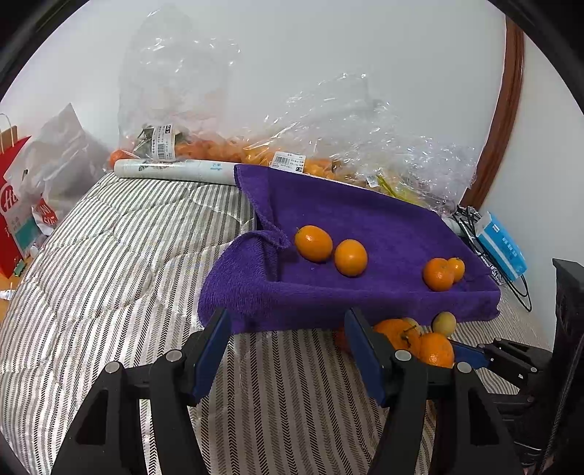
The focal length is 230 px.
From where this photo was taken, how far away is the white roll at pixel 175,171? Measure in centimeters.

The depth is 27.8 cm.

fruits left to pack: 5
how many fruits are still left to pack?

5 fruits

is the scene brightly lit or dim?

brightly lit

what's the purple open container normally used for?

holding or carrying things

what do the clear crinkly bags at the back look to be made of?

They look like thin clear plastic.

